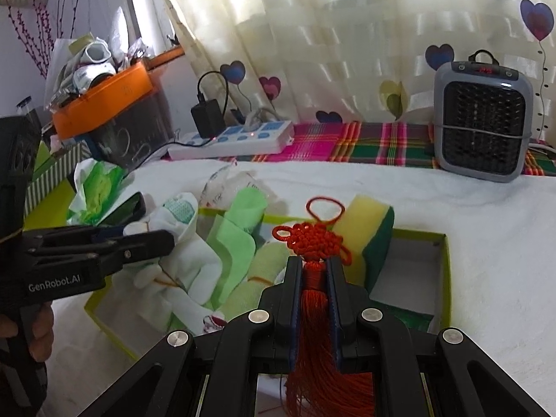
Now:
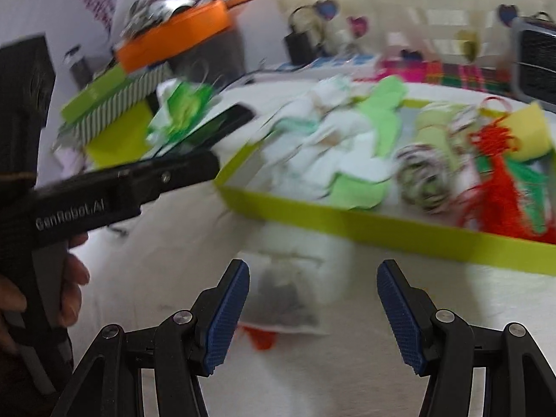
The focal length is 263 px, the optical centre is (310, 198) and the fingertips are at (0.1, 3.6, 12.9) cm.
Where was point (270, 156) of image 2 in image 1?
[135, 284]
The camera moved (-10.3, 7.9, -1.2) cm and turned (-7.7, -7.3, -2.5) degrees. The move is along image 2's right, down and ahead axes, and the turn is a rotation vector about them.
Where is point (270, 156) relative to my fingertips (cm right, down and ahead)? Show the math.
In image 1: (135, 284)
Lens distortion: too large to triangulate
Depth by eye ≈ 20.4 cm
Right of the camera = (x − centre x) × depth / focal length = (270 − 310) × 20.4 / 263 = -3.1 cm
Down from the camera = (y − centre y) × depth / focal length = (156 − 198) × 20.4 / 263 = -3.3 cm
From the fingertips = (right, down, depth) − fingertips = (-3.1, -3.3, 20.4) − (0.1, 3.6, 12.9) = (-3.2, -6.9, 7.5) cm
Between the fingers? no
